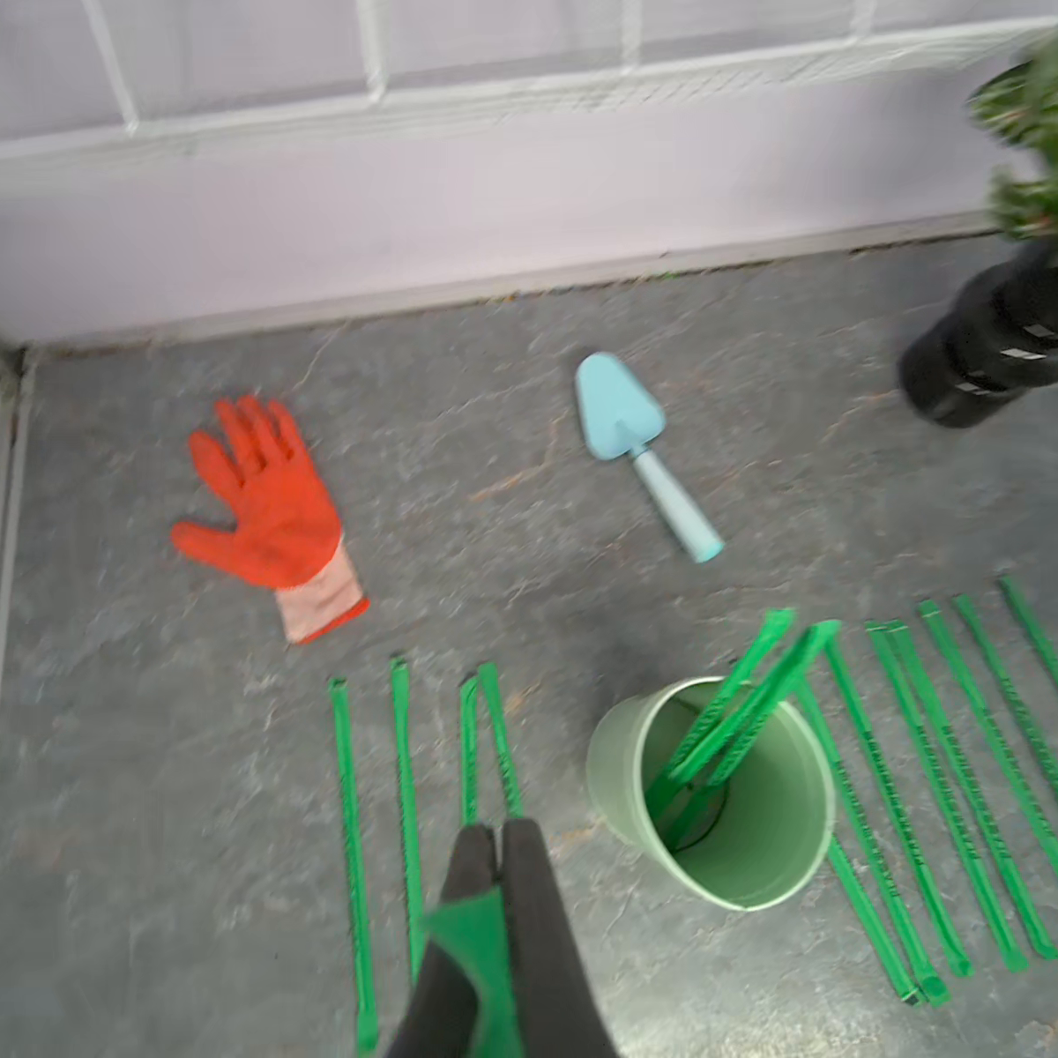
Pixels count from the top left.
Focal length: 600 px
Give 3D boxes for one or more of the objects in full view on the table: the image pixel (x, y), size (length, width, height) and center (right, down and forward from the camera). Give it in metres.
1. orange glove: [286, 539]; [0.217, 0.128, 0.017]; [-0.236, -0.004, 0.502] m
2. light blue trowel: [619, 416]; [0.197, 0.070, 0.032]; [0.107, -0.065, 0.537] m

